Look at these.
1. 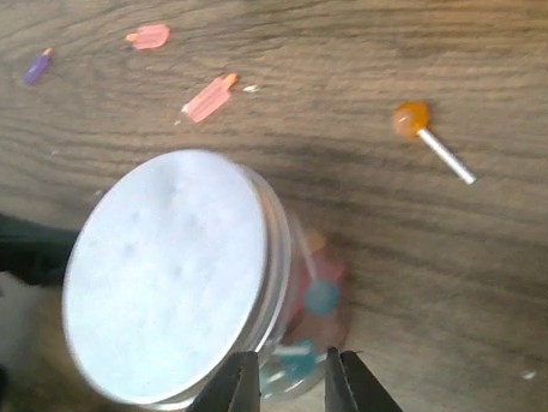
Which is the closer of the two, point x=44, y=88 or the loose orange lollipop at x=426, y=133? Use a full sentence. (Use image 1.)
Comparing point x=44, y=88 and the loose orange lollipop at x=426, y=133, the smaller distance from the camera belongs to the loose orange lollipop at x=426, y=133.
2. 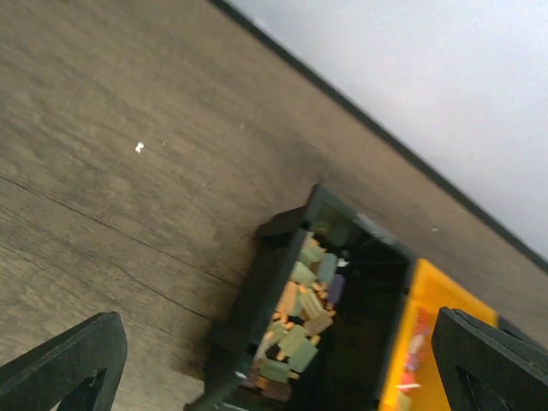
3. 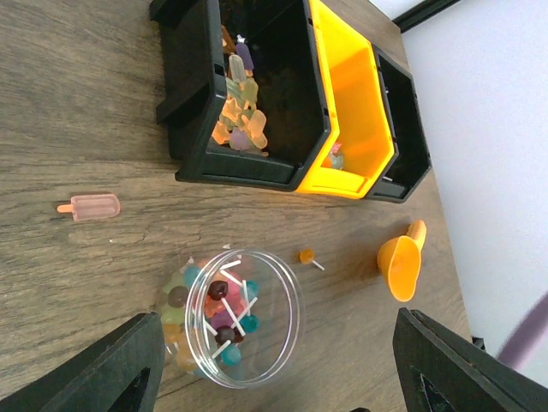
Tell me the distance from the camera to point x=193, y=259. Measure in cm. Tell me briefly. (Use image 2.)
In camera coordinates, point x=193, y=259 has a depth of 27.5 cm.
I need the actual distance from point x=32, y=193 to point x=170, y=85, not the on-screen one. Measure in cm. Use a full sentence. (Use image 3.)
Taking depth into account, point x=32, y=193 and point x=170, y=85 are 12.7 cm apart.
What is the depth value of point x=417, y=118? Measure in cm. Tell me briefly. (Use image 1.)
The distance between the lens and point x=417, y=118 is 18.9 cm.
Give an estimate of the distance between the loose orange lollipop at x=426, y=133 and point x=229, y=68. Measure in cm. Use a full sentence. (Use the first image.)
The loose orange lollipop at x=426, y=133 and point x=229, y=68 are 13.0 cm apart.
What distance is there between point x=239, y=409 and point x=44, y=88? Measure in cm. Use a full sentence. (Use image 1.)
The vector from point x=239, y=409 to point x=44, y=88 has a length of 37.1 cm.
